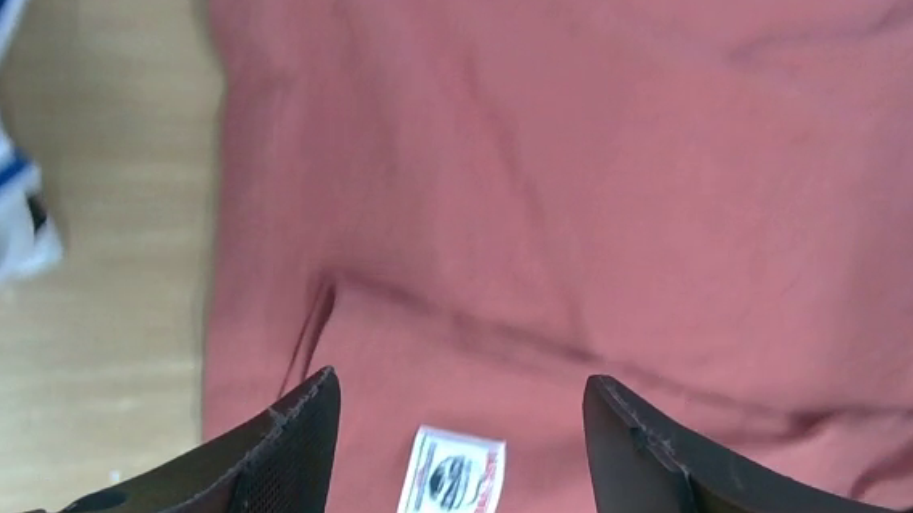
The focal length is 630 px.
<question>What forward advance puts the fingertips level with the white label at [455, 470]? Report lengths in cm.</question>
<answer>approximately 3.9 centimetres</answer>
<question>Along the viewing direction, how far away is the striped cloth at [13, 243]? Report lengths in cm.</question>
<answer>approximately 18.2 centimetres</answer>
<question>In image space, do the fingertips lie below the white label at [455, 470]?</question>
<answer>no</answer>
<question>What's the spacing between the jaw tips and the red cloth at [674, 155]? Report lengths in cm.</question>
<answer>approximately 19.3 centimetres</answer>
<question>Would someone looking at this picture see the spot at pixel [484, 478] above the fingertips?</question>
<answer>no</answer>
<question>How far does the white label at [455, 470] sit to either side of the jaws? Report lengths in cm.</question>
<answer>left: 0.7 centimetres</answer>
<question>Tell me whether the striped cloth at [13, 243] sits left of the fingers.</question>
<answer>yes</answer>
